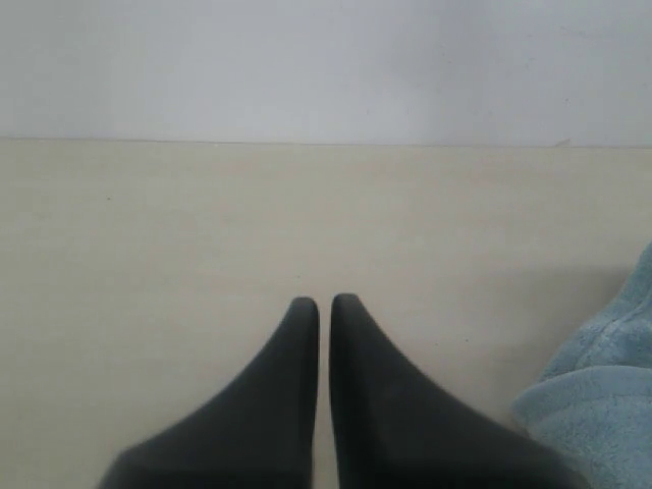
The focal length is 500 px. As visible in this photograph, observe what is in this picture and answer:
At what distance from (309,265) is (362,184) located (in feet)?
0.550

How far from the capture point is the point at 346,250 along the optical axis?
469 mm

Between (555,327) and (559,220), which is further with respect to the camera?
(559,220)

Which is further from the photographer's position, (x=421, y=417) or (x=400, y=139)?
(x=400, y=139)

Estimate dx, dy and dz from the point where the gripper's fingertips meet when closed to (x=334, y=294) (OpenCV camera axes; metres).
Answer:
(0.007, 0.029, 0.295)

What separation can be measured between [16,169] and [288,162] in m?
0.316

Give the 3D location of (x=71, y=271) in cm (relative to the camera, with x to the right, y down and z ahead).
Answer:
(-21.6, 4.2, 43.3)

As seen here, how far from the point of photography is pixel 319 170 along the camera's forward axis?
0.610 metres

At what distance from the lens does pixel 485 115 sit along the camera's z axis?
659 mm

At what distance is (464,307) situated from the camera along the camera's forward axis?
407 mm

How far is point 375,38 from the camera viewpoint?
0.597 metres

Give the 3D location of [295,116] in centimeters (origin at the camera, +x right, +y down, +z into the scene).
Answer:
(-3.7, -13.7, 65.4)

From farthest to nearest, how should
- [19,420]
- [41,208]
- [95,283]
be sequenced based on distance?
[41,208]
[95,283]
[19,420]

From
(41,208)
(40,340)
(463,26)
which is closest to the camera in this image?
(40,340)

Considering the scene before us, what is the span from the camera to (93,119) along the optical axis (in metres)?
0.651

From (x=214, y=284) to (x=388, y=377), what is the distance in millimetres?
359

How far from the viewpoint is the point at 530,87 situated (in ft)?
2.089

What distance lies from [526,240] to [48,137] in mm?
598

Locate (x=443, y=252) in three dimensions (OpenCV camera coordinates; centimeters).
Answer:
(11.2, 2.8, 47.1)

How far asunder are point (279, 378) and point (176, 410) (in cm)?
27.1

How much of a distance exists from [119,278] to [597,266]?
421mm

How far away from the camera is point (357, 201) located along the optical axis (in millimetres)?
548

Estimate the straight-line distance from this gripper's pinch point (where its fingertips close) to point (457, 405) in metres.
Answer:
0.053

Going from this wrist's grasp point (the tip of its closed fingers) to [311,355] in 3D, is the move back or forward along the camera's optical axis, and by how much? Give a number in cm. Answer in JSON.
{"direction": "back", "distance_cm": 3.1}

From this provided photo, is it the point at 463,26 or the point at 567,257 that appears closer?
the point at 567,257

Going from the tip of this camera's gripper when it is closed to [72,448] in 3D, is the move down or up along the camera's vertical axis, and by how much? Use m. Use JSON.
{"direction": "down", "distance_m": 0.100}

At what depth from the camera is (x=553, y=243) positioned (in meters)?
0.488
